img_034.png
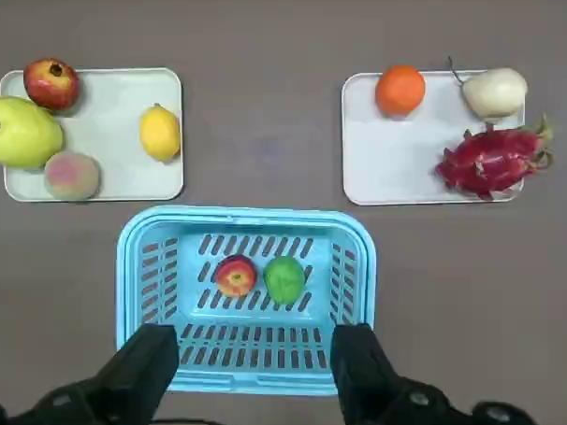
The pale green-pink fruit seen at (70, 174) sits 56 cm from the camera.
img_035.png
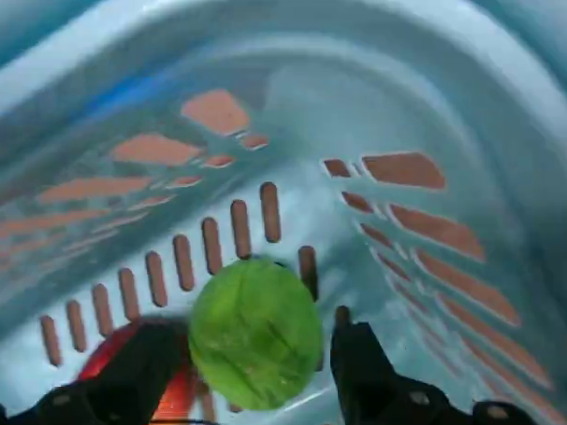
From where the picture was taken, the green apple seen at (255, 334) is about 17 cm away.
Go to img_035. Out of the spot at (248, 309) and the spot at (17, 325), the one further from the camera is the spot at (17, 325).
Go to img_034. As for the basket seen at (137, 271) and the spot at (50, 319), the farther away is the spot at (50, 319).
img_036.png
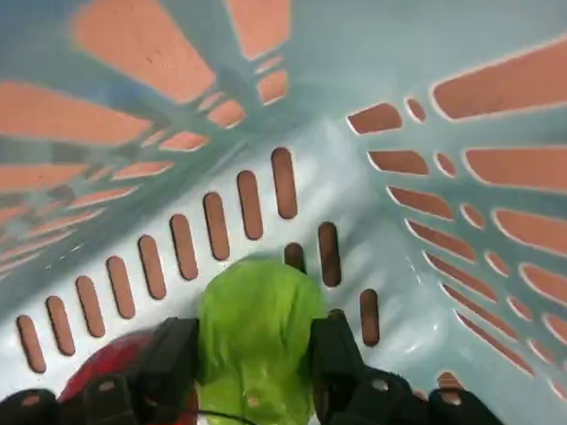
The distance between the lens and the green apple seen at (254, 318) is 13 cm.
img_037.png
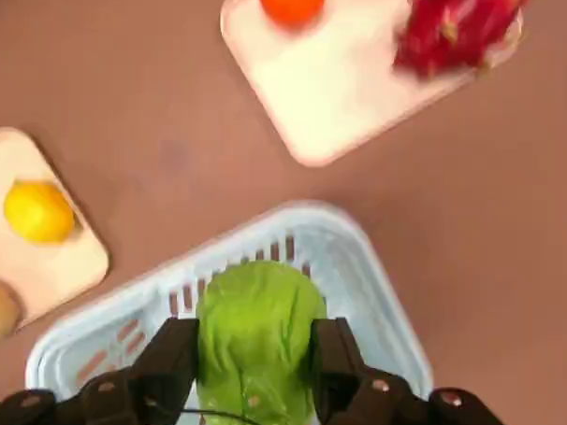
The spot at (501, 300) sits 48 cm from the camera.
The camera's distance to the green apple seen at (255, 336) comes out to 13 cm.
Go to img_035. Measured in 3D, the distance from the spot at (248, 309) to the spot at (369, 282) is 10 cm.
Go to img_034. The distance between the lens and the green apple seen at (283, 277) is 55 cm.
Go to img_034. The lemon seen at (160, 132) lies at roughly 56 cm from the camera.
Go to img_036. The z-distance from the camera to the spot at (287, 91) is 15 cm.
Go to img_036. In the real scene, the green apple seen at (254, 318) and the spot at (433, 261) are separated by 10 cm, point to point.
